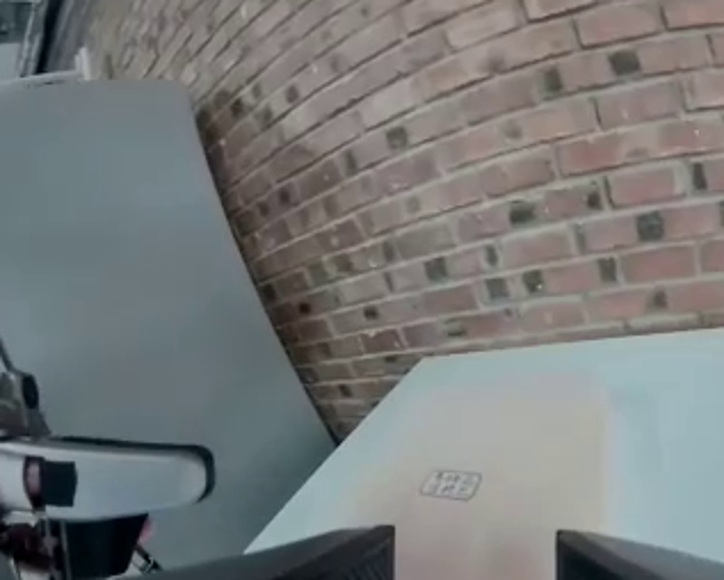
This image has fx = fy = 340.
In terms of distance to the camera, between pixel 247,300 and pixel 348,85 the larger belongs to pixel 247,300.
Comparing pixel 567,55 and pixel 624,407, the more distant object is pixel 567,55.
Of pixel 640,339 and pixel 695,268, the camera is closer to pixel 695,268.
